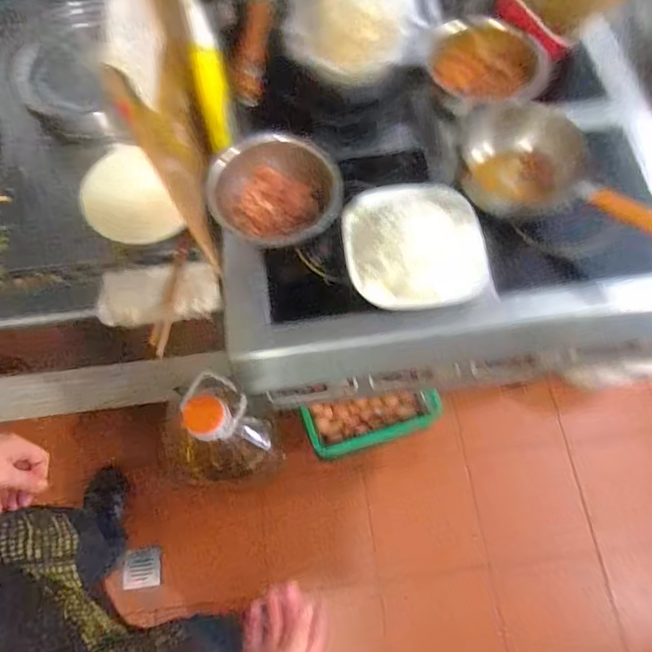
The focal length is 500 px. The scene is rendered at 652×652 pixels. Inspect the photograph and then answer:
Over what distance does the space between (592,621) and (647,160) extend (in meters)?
1.24

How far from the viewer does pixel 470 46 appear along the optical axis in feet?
2.93

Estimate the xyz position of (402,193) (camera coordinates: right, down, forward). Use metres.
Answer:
(0.128, -0.223, 0.842)

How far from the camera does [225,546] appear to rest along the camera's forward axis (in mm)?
1538

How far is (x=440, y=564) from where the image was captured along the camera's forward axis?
1.43 meters

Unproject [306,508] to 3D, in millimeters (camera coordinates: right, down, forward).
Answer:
(-59, 561, 1541)

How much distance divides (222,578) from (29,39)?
4.842 feet

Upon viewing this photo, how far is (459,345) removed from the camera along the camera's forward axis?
0.82m

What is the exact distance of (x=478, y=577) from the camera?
1437 millimetres

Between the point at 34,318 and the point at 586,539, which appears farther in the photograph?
the point at 586,539

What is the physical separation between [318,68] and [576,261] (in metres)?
0.53

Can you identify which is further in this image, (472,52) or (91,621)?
(472,52)

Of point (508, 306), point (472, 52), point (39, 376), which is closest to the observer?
point (508, 306)

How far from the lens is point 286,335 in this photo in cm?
79.7

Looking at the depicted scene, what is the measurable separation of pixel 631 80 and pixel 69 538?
123.1 centimetres

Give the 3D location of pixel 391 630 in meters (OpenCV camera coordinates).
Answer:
(0.176, 0.823, 1.357)

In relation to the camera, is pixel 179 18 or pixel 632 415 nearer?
pixel 179 18

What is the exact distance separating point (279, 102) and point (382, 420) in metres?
0.87

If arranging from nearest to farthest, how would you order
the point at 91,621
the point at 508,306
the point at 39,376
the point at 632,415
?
the point at 91,621, the point at 508,306, the point at 39,376, the point at 632,415

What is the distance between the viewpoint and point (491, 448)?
1578mm

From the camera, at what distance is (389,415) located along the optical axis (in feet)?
4.53

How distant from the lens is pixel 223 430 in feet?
3.65

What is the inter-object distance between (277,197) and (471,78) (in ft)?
1.37
